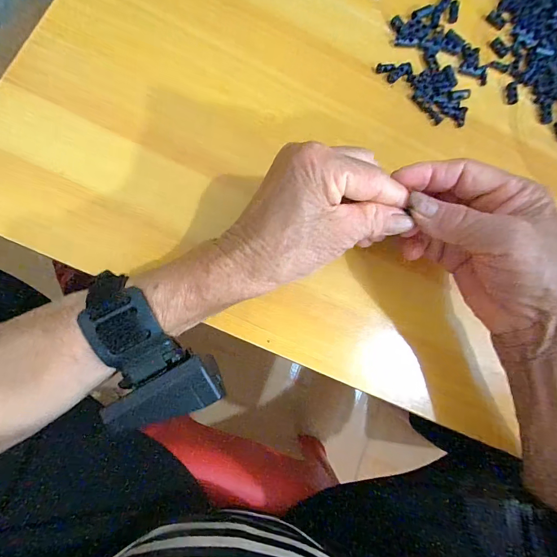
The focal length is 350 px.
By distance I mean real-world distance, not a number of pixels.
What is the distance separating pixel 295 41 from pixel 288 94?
0.179ft

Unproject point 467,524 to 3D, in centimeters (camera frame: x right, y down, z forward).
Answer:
(18.6, 24.6, 35.6)

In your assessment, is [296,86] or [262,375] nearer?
[296,86]

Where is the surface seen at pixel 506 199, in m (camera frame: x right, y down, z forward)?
(0.137, -0.047, 0.224)

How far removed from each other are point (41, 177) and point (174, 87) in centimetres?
12.1

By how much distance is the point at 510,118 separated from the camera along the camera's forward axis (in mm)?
336

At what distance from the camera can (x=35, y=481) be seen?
297 mm

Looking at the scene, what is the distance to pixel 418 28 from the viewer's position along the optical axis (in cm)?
32.3

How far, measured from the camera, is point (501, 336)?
234 millimetres

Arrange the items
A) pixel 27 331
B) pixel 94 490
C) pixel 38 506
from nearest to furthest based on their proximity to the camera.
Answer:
pixel 27 331 < pixel 38 506 < pixel 94 490

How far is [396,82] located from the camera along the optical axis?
0.31 meters

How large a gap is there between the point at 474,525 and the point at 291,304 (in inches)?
11.86

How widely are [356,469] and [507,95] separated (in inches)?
27.90

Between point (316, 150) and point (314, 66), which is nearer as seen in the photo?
point (316, 150)

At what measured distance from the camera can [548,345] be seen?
212 mm

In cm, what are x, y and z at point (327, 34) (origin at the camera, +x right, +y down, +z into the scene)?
(4.1, -21.1, 31.6)

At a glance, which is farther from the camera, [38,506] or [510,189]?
[38,506]

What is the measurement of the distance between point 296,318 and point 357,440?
62.0cm

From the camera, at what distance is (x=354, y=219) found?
0.21 metres

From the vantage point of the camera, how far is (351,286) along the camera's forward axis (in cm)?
27.3

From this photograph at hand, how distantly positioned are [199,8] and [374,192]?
23.2 cm

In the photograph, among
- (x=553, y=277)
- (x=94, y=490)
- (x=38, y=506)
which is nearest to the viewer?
(x=553, y=277)

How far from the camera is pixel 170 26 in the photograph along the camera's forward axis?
0.29 meters
